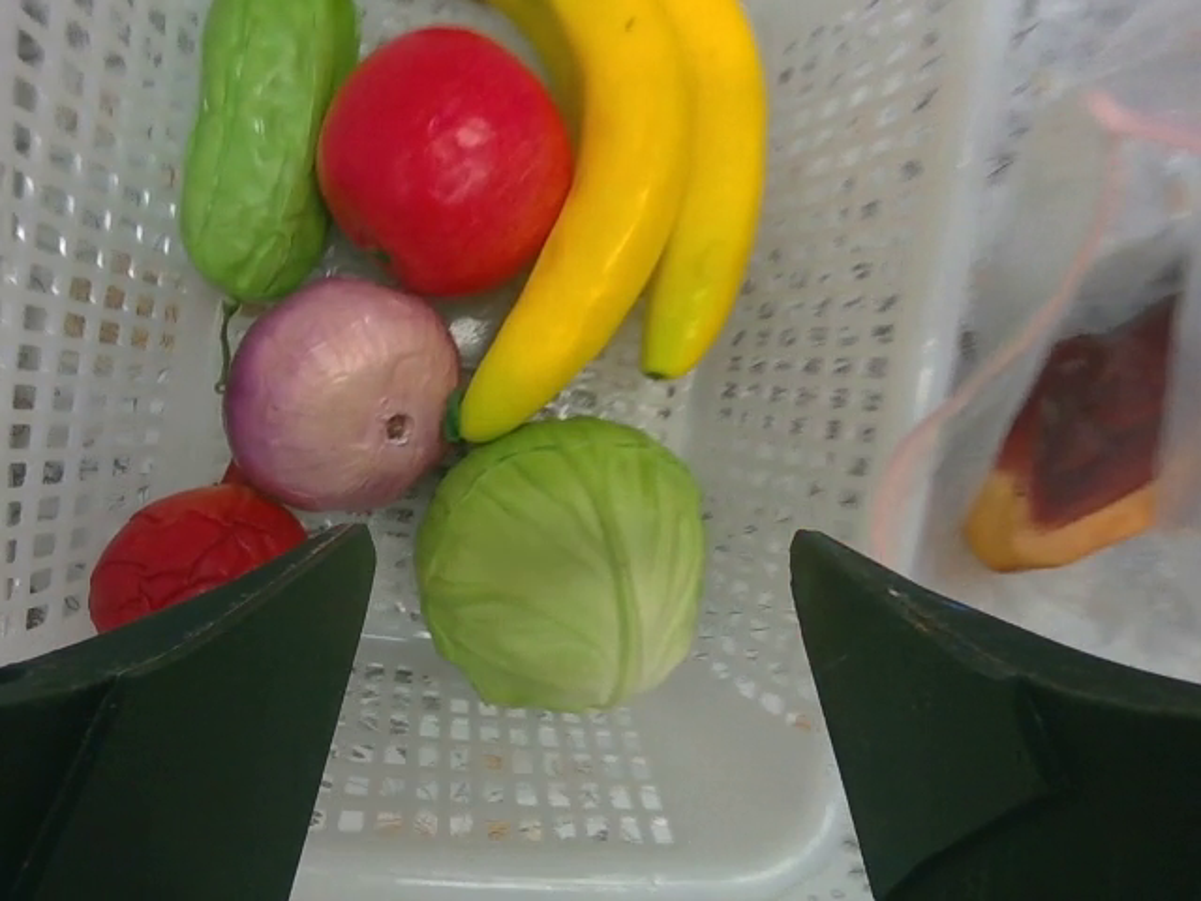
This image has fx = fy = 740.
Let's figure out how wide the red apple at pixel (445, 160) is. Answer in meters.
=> About 0.072 meters
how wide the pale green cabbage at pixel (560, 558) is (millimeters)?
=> About 89 millimeters
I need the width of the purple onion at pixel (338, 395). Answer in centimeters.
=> About 6.3 centimeters
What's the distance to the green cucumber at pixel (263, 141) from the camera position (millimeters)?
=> About 221 millimeters
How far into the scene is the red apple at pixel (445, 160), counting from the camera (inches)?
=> About 8.1 inches
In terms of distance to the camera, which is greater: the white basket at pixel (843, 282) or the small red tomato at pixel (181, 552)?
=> The white basket
